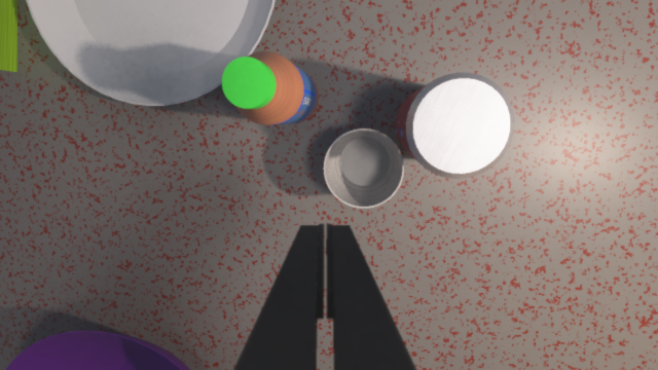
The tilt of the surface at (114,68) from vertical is 59 deg.
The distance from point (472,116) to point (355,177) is 15.2 centimetres.
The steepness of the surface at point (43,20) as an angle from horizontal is 44 deg.
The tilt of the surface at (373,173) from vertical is 90 deg.
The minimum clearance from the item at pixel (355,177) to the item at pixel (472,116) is 0.4 centimetres.
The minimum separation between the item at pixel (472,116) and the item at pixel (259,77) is 7.4 centimetres.
